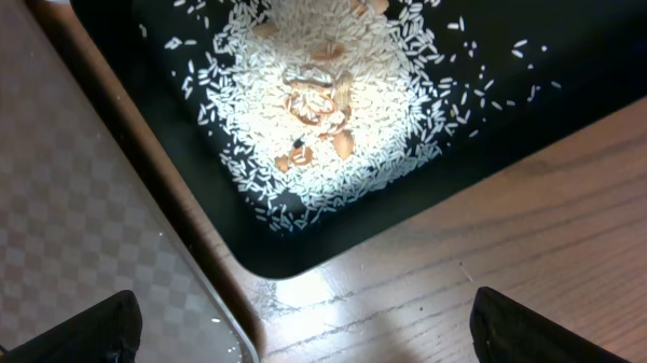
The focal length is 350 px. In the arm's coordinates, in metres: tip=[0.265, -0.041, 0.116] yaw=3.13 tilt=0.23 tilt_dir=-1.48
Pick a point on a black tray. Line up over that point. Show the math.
Black tray: pixel (593, 30)
Going straight down, the gripper lands at: (304, 208)
Offset right in the picture ≈ 0.156 m
Offset up in the picture ≈ 0.103 m
Picture right, in the arm's axes = (cos(yaw), sin(yaw)) = (cos(3.13), sin(3.13)) = (-1.000, 0.012)
Picture up, in the arm's axes = (-sin(yaw), cos(yaw)) = (-0.012, -1.000)
Move = offset right * picture right + offset up * picture up = 0.156 * (-1.000, 0.012) + 0.103 * (-0.012, -1.000) = (-0.157, -0.101) m
New position = tip + move = (0.265, -0.041) + (-0.157, -0.101) = (0.108, -0.142) m
Distance to move = sqrt((-0.157)^2 + (-0.101)^2) = 0.187 m
Already lined up (within 0.02 m)? 0.187 >= 0.02, so no
